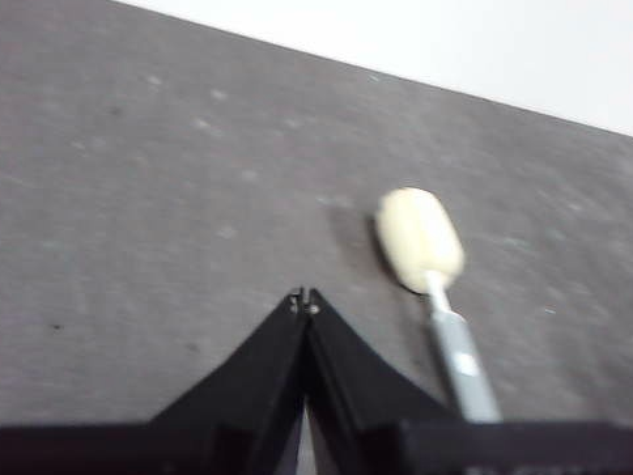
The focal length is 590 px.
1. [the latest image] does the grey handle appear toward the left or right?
Right.
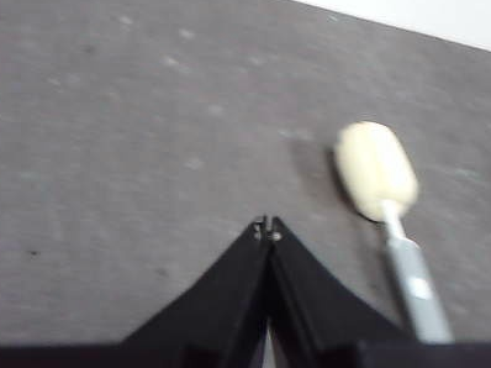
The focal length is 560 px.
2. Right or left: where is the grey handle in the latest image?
Right.
